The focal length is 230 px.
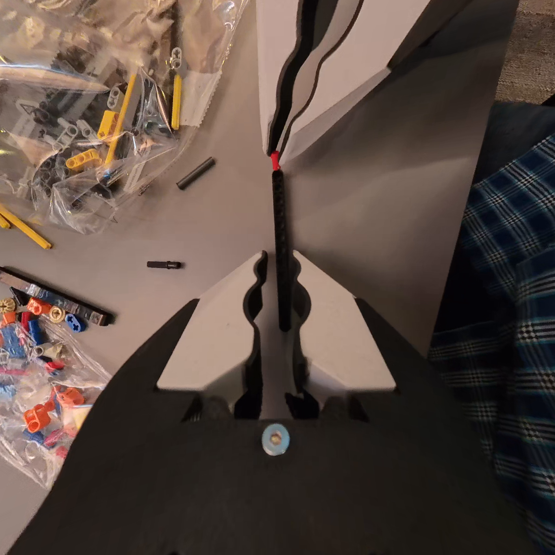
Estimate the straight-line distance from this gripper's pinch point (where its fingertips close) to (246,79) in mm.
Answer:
125

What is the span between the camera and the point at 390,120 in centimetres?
15.0

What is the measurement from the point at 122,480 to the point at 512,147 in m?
0.295

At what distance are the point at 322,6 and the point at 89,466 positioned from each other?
0.182 meters

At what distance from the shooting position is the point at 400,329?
145 millimetres

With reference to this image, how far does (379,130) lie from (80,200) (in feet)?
0.669

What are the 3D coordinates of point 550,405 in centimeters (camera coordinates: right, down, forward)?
(11.3, 5.3, 9.7)

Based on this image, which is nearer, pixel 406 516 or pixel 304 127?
pixel 406 516

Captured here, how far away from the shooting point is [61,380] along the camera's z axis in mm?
167

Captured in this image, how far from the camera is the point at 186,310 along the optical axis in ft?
0.291

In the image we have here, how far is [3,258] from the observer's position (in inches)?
7.06

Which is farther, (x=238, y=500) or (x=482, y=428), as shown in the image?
(x=482, y=428)

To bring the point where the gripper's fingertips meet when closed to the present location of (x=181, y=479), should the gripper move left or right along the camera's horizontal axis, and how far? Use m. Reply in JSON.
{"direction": "left", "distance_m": 0.018}

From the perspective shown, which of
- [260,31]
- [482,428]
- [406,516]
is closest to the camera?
[406,516]

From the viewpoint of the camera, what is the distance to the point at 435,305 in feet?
0.469

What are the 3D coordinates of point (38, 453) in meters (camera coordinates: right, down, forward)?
(-0.169, 0.124, 0.165)

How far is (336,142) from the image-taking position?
6.07 inches

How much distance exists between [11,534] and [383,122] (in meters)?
0.387

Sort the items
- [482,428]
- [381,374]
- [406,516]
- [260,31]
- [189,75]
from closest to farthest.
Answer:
1. [406,516]
2. [381,374]
3. [260,31]
4. [482,428]
5. [189,75]

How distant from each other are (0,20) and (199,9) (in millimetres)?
124

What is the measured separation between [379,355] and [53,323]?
22.0cm

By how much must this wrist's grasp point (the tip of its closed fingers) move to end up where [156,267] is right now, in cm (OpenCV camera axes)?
(-8.6, 0.9, 1.3)

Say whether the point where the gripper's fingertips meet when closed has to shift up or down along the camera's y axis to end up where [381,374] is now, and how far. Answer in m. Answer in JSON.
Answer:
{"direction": "down", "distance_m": 0.043}

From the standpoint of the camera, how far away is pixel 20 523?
168 millimetres

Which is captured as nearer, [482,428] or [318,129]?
[318,129]

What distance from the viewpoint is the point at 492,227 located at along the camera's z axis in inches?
7.06

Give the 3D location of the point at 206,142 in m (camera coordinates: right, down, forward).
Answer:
(-0.050, -0.095, 0.165)
